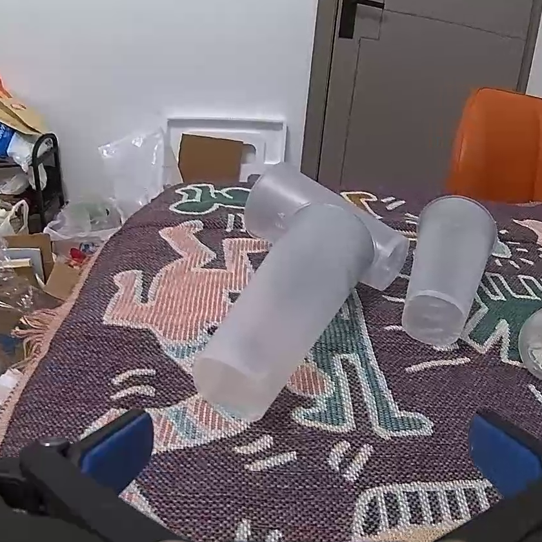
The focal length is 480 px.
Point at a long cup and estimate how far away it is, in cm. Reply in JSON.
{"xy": [312, 268], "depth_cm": 34.6}
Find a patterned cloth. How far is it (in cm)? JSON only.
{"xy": [359, 452], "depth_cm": 28.5}
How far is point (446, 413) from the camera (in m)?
0.321
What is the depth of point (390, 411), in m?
0.318
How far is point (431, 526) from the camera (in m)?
0.245
